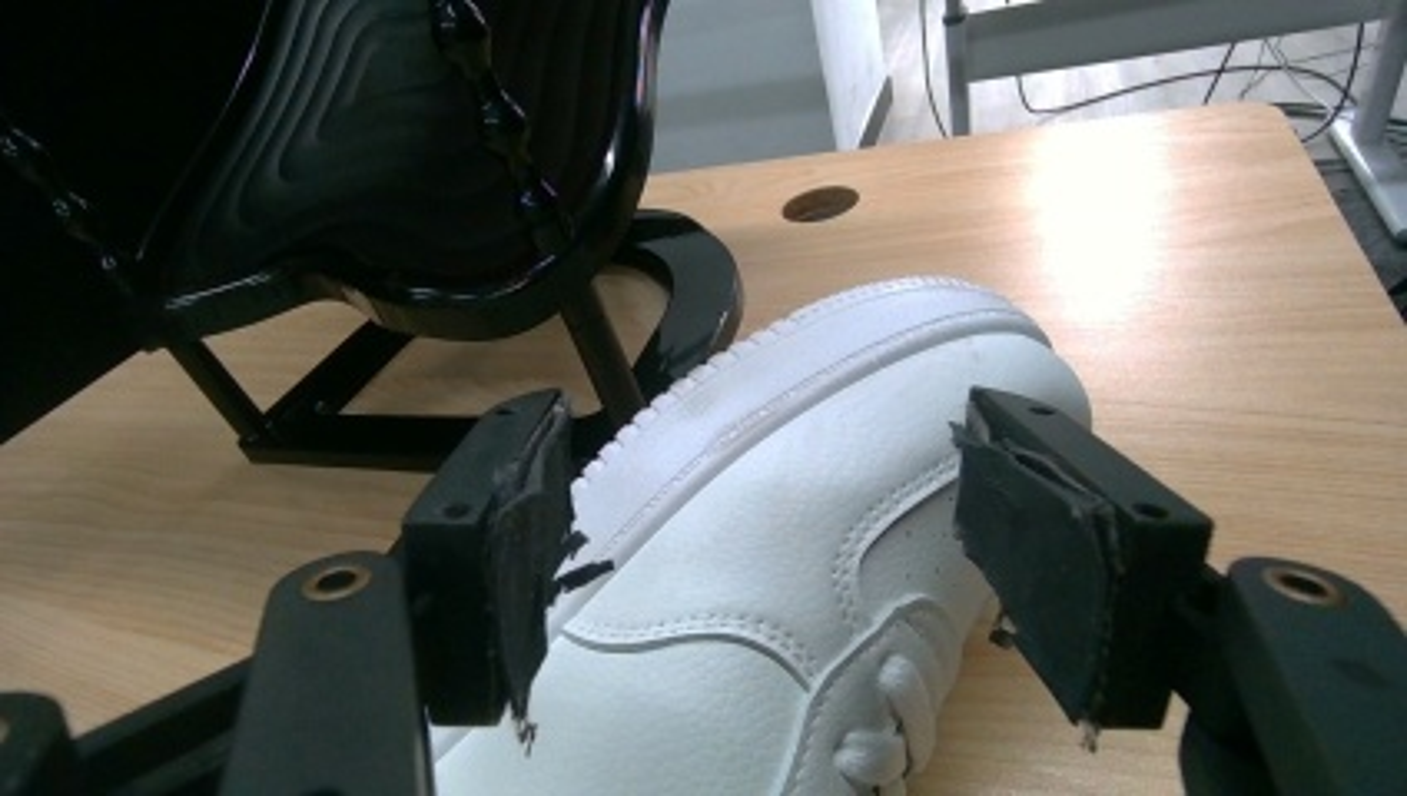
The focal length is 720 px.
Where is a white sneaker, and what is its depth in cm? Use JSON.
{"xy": [748, 668], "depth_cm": 12.3}
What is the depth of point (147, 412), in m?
0.495
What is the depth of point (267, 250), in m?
0.323
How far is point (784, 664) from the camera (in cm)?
12.4
